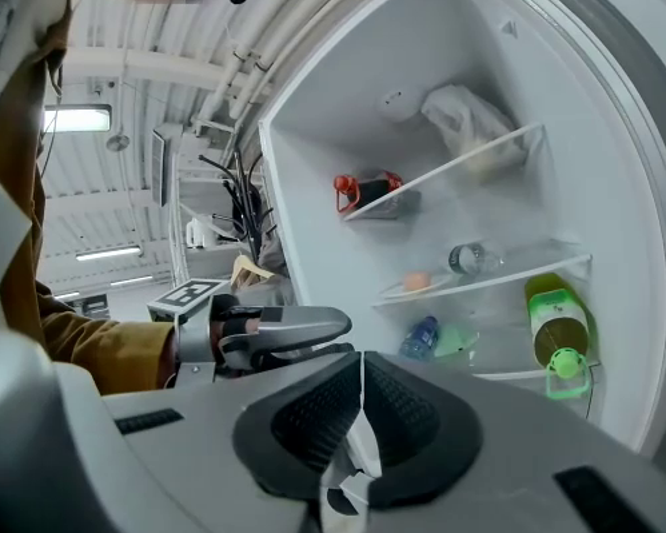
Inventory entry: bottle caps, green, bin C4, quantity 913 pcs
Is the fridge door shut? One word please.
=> No
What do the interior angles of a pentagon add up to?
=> 540 degrees
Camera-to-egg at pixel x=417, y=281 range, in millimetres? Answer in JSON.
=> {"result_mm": 372}
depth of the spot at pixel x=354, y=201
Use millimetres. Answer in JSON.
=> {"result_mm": 395}
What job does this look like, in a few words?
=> Reaching into a fridge for items
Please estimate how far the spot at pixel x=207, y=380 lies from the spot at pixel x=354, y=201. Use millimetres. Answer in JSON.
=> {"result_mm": 369}
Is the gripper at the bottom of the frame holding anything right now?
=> No, its jaws look closed with no object held between them.
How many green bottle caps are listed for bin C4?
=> The entry lists 913 pcs of green bottle caps in bin C4.
